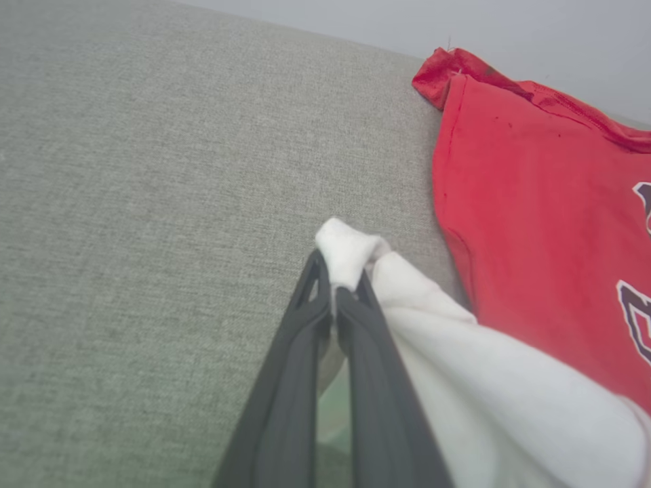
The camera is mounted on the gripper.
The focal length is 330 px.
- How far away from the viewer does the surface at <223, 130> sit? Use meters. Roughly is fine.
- Close to 0.18 m.
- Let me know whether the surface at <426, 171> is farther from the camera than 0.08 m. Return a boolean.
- true
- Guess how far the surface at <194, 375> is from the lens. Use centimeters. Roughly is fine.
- The surface at <194, 375> sits about 11 cm away.
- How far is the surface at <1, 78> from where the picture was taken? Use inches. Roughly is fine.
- Somewhere near 7 in.
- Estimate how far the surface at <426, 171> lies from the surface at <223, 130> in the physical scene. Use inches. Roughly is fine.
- That's roughly 5 in.
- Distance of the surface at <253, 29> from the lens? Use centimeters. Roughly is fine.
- Its depth is about 28 cm.
